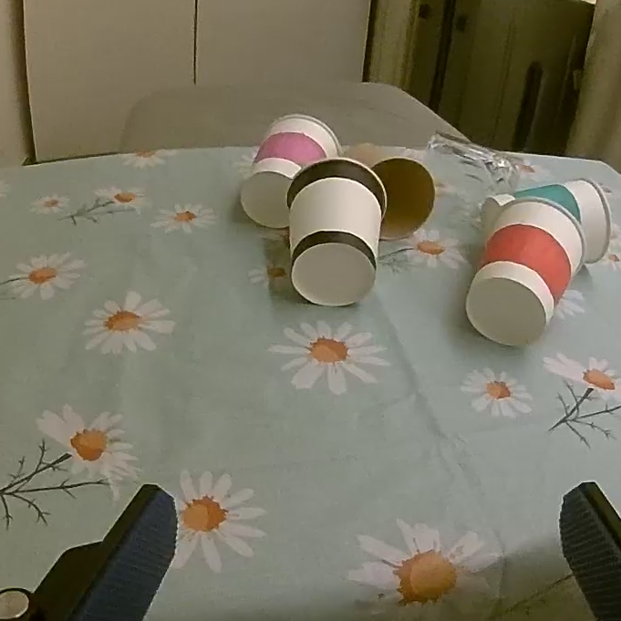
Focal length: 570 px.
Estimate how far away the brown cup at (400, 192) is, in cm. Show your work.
True span ≈ 7.4 cm
Edge pixels: (380, 146), (417, 229)
Apparent span = sqrt((417 - 380)^2 + (229 - 146)^2) = 91 px
Distance from the camera = focal length * true span / apparent span = 570 * 7.4 / 91 = 46.4 cm
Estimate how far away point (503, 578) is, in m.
0.239
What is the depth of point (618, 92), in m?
1.067
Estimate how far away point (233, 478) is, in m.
0.253
